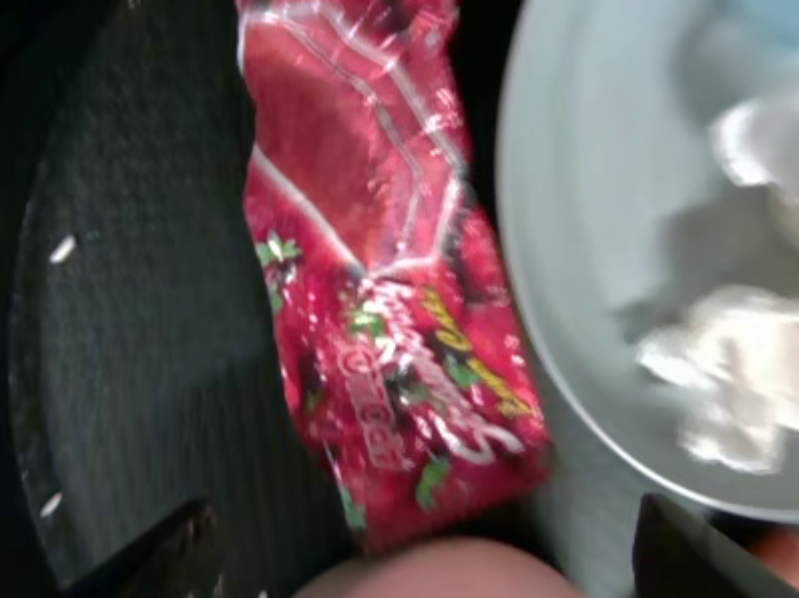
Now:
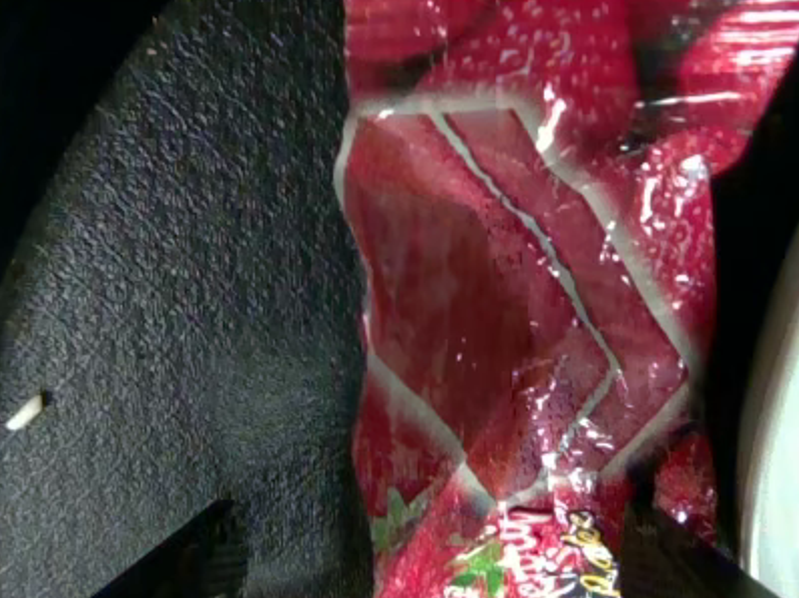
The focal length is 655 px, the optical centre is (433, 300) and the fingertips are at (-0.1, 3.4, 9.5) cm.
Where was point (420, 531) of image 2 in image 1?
[307, 274]
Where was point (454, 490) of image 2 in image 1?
[331, 254]
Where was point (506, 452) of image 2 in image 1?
[370, 238]
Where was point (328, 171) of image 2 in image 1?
[234, 59]
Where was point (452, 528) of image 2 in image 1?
[338, 286]
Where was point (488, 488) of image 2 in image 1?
[360, 262]
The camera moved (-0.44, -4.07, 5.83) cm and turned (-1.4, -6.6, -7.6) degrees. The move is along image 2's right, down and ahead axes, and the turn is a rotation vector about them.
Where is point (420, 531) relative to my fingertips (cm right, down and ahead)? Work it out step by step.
In image 1: (307, 274)
Lens distortion: small
Corrected for the turn = (307, 274) rotated by (1.4, 6.6, 7.6) degrees = (389, 247)
Parallax in y = 247 - 531 = -284 px
Pixels from centre = 247 - 300 = -53 px
Depth = (focal length · move down - pixels from centre · move ahead) / parallax = (655 · (-4.07) - (-53) · 5.83) / (-284) = (-2665.85 - (-308.99)) / (-284) = -2356.86 / (-284) = 8.3 cm
Right of the camera = (x - centre x) · depth / focal length = (420 - 433) · 8.3 / 655 = -0.2 cm
Down from the camera = (y - centre y) · depth / focal length = (531 - 300) · 8.3 / 655 = 2.9 cm
Offset = (right, down, depth) - fingertips = (-0.2, 2.9, 8.3) - (-0.1, 3.4, 9.5) = (-0.1, -0.5, -1.2) cm
Would closing now pinch that exact spot? yes
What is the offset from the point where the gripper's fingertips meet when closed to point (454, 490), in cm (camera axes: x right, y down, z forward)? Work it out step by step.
In image 1: (331, 254)
Lens distortion: small
Corrected for the turn = (331, 254) rotated by (1.4, 6.6, 7.6) degrees = (415, 230)
Parallax in y = 230 - 490 = -260 px
Pixels from centre = 230 - 300 = -70 px
Depth = (focal length · move down - pixels from centre · move ahead) / parallax = (655 · (-4.07) - (-70) · 5.83) / (-260) = (-2665.85 - (-408.1)) / (-260) = -2257.75 / (-260) = 8.7 cm
Right of the camera = (x - centre x) · depth / focal length = (454 - 433) · 8.7 / 655 = 0.3 cm
Down from the camera = (y - centre y) · depth / focal length = (490 - 300) · 8.7 / 655 = 2.5 cm
Offset = (right, down, depth) - fingertips = (0.3, 2.5, 8.7) - (-0.1, 3.4, 9.5) = (0.4, -0.9, -0.8) cm
Would closing now pinch that exact spot? maybe
